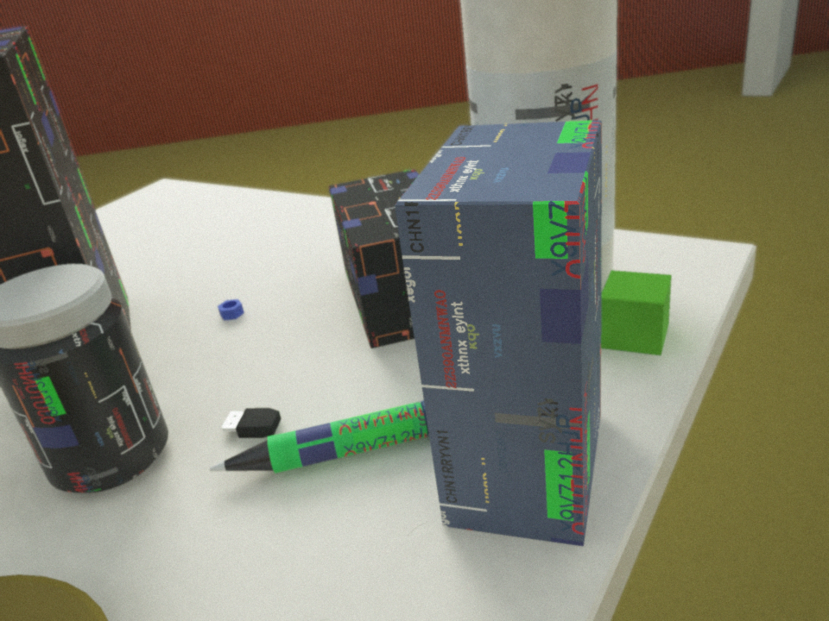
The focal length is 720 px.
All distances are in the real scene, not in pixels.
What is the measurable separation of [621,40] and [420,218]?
358.0 cm

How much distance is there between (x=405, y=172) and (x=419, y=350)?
28.2cm

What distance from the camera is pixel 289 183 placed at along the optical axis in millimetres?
2800

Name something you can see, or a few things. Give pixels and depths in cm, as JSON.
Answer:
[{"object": "jar", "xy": [77, 379], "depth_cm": 33.6}, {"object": "marker", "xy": [332, 440], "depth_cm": 36.0}]

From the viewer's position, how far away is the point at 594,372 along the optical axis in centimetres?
31.8

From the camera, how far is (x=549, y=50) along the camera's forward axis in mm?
385

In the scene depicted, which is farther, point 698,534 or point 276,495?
point 698,534

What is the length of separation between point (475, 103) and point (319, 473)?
0.232 meters

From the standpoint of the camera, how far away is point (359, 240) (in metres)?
0.432

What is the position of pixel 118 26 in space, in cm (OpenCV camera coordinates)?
(-136.0, -130.8, 329.4)

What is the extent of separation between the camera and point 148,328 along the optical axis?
0.522 meters

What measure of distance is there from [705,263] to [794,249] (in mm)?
1541

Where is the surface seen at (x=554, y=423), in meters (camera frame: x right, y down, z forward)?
(0.053, 0.043, 0.273)

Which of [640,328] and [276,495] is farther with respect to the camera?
[640,328]

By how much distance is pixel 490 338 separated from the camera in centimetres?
26.2

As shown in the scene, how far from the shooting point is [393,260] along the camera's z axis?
43.3cm

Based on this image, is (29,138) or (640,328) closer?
(29,138)

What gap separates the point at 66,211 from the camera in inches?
15.22
